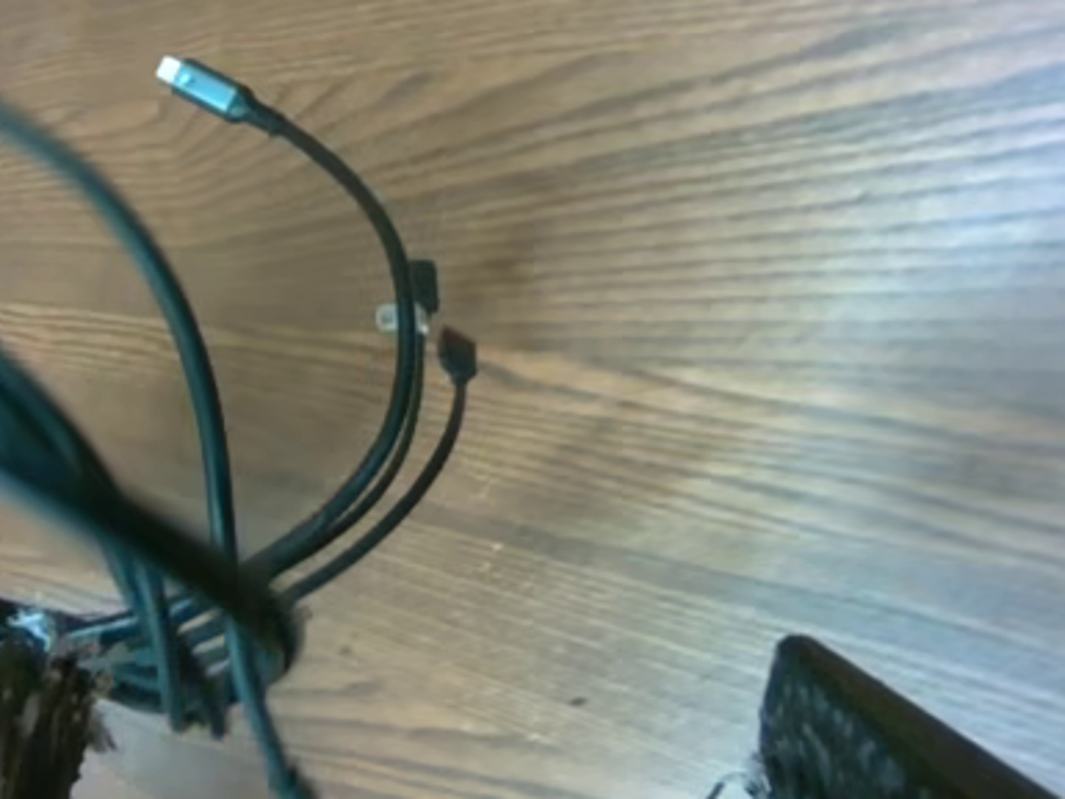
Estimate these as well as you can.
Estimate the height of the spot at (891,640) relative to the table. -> ~0.0 cm
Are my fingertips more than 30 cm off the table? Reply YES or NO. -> NO
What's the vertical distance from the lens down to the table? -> ~32.7 cm
